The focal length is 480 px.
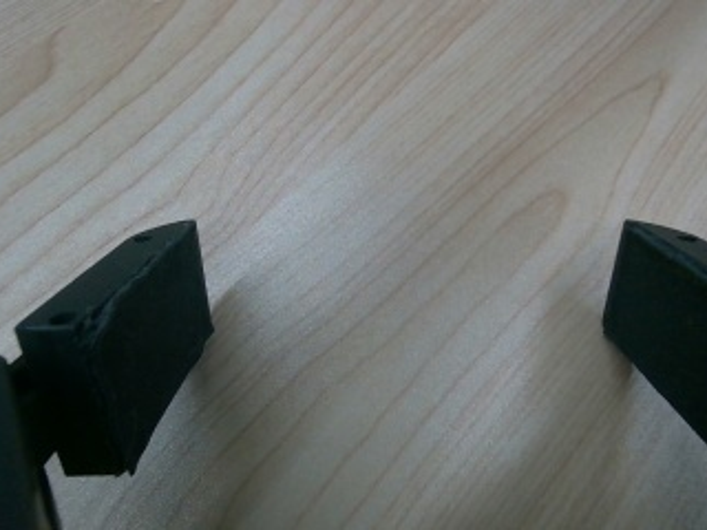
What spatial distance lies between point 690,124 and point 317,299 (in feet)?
0.344

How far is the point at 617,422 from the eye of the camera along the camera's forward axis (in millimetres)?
92

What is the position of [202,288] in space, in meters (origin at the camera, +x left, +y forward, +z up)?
(0.028, 0.091, -0.004)

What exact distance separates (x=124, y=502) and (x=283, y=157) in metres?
0.080

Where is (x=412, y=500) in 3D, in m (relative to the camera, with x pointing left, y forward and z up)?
(-0.011, 0.088, -0.044)

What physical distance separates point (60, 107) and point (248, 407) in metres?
0.092

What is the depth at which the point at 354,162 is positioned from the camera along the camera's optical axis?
11.7 cm

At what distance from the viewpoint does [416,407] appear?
9.5 centimetres

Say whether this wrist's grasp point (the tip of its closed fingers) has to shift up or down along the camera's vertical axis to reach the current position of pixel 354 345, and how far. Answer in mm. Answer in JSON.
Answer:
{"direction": "down", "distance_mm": 21}

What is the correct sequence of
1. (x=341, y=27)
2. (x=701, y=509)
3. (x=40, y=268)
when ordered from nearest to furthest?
(x=701, y=509) → (x=40, y=268) → (x=341, y=27)

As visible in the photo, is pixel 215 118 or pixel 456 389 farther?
pixel 215 118

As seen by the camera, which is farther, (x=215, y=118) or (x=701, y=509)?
(x=215, y=118)

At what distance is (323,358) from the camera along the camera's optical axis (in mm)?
99

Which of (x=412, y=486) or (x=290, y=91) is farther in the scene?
(x=290, y=91)

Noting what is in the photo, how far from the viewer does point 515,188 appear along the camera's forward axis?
113 millimetres

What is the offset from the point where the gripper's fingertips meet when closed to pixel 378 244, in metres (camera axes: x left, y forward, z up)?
(0.004, 0.001, 0.000)

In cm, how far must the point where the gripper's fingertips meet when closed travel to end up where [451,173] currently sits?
2.3

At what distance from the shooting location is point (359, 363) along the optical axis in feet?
0.323

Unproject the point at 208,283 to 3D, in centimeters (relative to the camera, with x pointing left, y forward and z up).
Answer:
(3.2, 10.7, -0.4)

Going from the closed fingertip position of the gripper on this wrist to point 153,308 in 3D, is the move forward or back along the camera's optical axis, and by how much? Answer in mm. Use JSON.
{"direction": "back", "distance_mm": 32}

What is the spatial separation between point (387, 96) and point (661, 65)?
0.076 metres

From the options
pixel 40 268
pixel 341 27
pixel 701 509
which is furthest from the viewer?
pixel 341 27

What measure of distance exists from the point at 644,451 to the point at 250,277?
0.087m

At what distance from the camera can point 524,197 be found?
0.366 ft

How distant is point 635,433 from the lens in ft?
0.298

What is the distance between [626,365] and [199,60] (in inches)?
5.04

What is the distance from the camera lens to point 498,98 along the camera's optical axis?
0.403 ft
